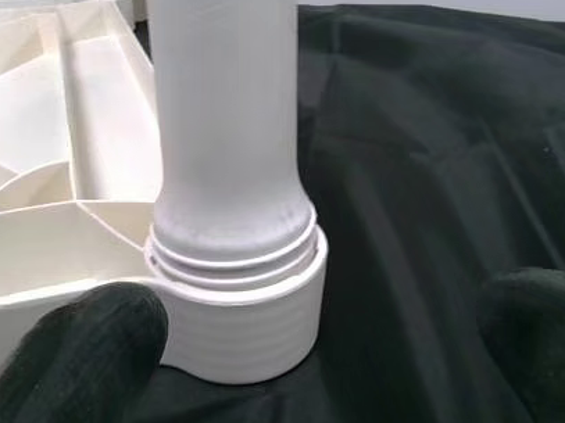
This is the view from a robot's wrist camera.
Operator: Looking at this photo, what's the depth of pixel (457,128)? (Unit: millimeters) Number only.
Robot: 321
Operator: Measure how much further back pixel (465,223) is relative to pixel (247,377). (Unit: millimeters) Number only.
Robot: 69
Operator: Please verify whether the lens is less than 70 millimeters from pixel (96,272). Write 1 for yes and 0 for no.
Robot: 0
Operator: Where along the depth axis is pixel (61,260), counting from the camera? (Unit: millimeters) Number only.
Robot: 175
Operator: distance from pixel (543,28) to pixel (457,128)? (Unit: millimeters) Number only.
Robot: 246
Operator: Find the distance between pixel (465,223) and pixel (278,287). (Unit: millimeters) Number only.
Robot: 111
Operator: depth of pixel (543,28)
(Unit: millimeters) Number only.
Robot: 499
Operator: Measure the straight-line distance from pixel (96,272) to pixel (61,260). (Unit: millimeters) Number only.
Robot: 11
